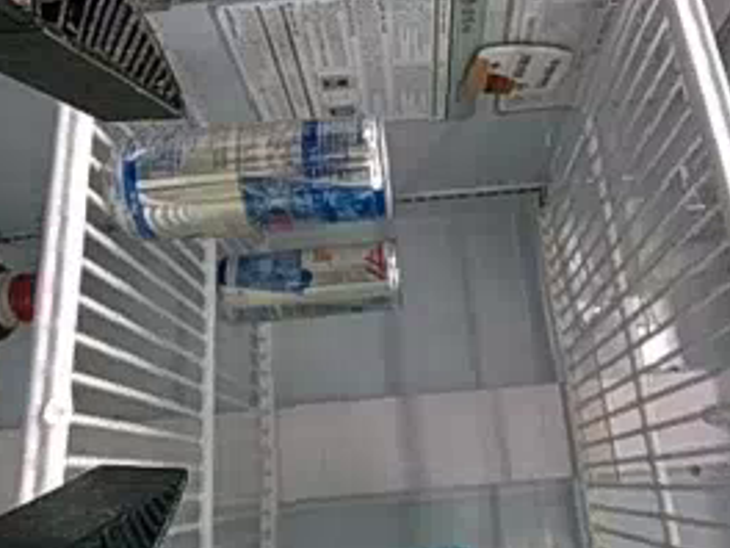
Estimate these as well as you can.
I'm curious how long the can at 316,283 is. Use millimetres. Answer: 123 mm
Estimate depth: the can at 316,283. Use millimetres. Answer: 425 mm
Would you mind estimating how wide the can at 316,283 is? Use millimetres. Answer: 48 mm
